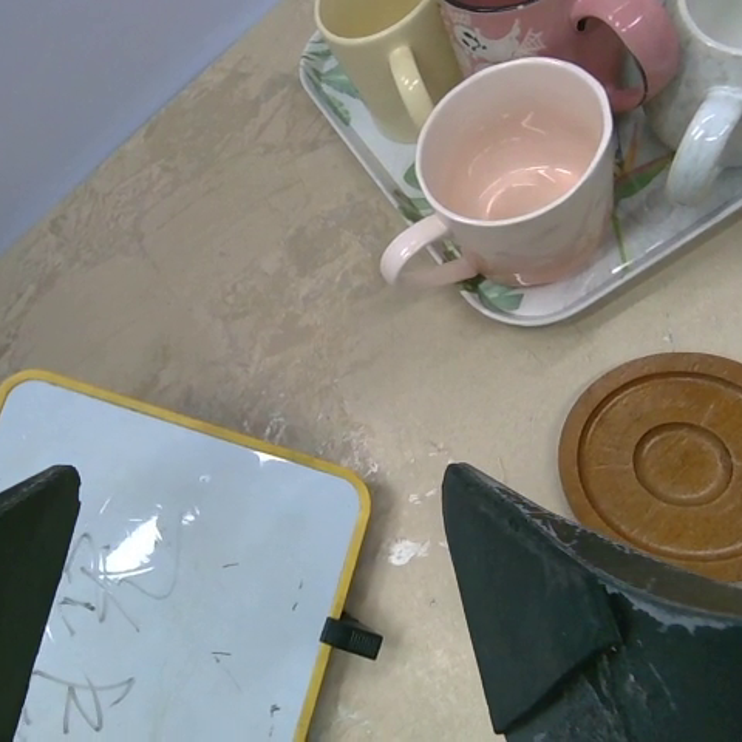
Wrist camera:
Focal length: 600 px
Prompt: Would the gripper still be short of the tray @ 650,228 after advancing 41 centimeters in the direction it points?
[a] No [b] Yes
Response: [a] No

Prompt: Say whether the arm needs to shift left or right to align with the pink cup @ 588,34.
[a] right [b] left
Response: [a] right

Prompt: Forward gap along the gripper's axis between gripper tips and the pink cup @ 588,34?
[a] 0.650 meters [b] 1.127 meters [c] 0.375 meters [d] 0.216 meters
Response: [d] 0.216 meters

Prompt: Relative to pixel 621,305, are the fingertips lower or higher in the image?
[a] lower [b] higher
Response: [a] lower

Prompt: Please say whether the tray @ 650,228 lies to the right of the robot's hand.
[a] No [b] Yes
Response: [b] Yes

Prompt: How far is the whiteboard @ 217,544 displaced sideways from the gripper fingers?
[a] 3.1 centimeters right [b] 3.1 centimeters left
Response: [b] 3.1 centimeters left

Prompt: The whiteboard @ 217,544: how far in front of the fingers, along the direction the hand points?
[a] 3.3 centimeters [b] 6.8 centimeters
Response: [b] 6.8 centimeters

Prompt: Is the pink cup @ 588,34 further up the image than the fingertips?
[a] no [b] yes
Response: [b] yes

